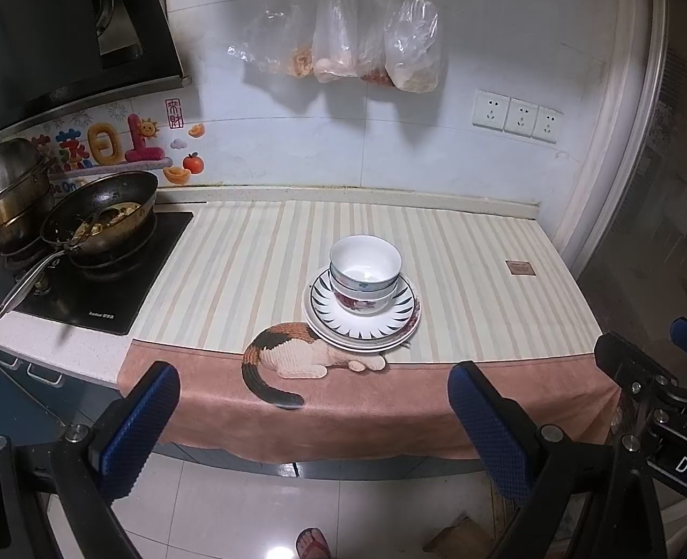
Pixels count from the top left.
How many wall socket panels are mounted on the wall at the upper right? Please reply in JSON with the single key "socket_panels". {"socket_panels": 3}
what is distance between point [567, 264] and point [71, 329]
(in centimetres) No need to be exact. Approx. 128 centimeters.
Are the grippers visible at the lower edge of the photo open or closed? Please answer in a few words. They are open.
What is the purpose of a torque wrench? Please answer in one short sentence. A torque wrench is used to tighten a fastener to a specified torque.
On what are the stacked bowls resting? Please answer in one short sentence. The stacked bowls are resting on a stack of plates.
